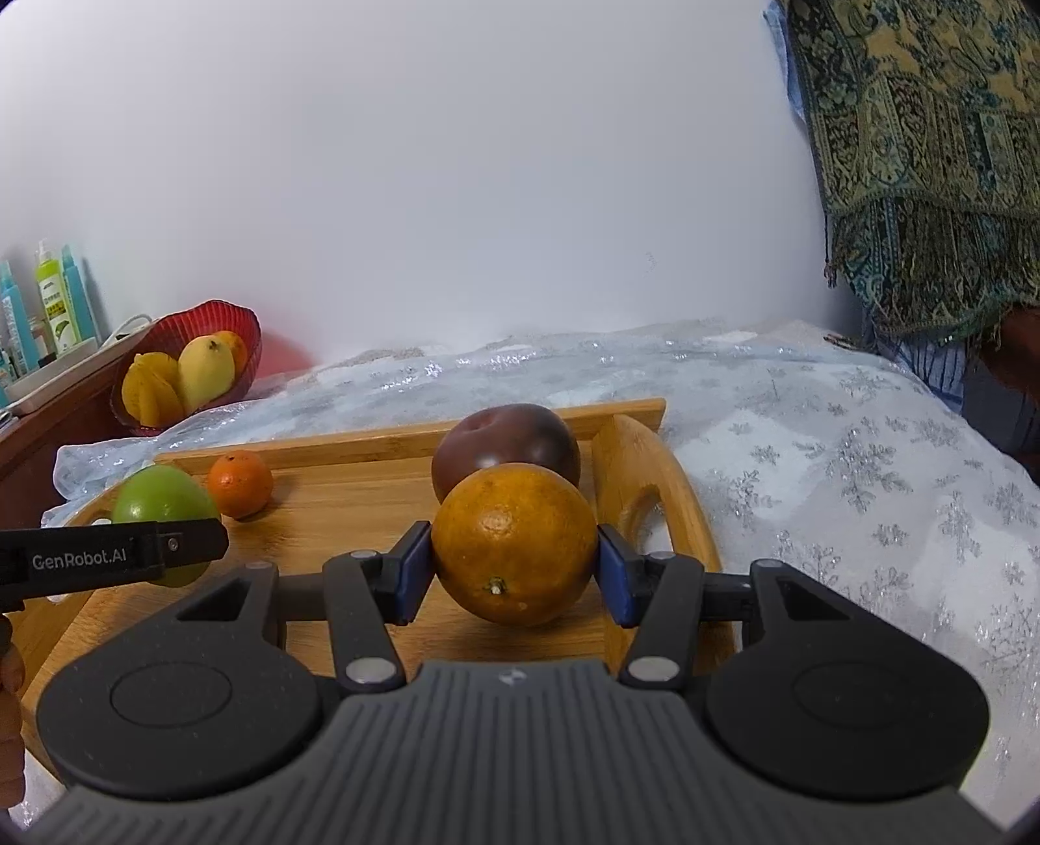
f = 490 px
Between the green apple and the tray seen at column 344, row 491, the greater distance from the camera belongs to the tray.
As for the large orange seen at column 514, row 532 and the cloth seen at column 818, row 455, the farther away is the cloth.
